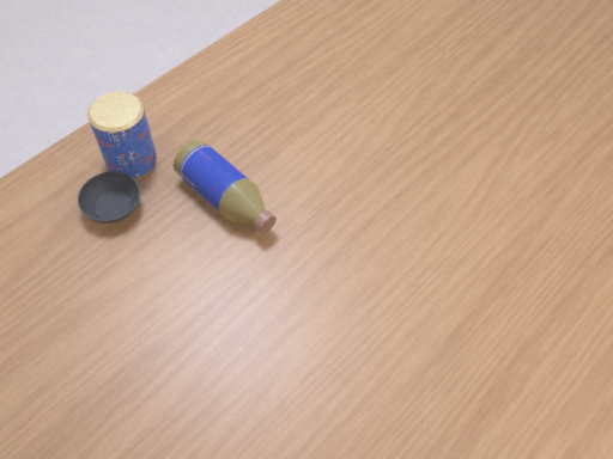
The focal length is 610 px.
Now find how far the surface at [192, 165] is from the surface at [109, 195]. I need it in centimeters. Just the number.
13
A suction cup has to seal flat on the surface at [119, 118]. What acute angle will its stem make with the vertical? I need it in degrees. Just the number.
0
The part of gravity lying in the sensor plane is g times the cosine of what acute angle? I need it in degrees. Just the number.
57
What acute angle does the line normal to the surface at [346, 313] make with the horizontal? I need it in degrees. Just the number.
90
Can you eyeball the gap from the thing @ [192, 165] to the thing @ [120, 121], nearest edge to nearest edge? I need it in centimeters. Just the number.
4
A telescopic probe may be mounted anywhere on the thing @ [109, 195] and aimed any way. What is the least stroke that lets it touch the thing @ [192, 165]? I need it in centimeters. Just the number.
5
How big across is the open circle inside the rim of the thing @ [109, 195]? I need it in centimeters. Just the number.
8
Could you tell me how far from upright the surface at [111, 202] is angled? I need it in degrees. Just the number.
90
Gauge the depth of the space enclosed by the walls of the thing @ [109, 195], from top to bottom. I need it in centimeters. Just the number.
2
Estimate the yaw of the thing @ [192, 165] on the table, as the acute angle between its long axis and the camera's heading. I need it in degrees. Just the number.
48
